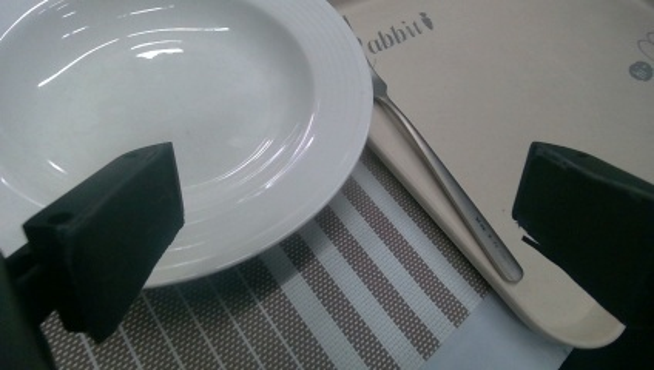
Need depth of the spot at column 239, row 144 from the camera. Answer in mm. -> approximately 184 mm
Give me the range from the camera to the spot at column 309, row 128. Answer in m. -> approximately 0.173 m
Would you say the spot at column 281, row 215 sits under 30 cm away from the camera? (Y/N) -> Y
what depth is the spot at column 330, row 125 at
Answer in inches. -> approximately 6.7 in
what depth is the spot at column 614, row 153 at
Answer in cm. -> approximately 23.6 cm
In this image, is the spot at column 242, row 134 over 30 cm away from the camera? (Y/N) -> N
